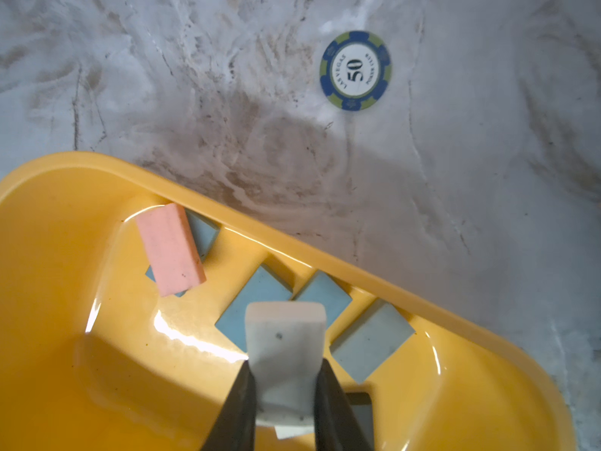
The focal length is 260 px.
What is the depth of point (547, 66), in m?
0.141
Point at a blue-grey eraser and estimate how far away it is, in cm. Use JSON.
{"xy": [381, 330], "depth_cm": 14.5}
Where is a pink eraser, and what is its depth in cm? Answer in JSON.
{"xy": [166, 233], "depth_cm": 13.7}
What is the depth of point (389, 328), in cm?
14.5
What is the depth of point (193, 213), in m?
0.147
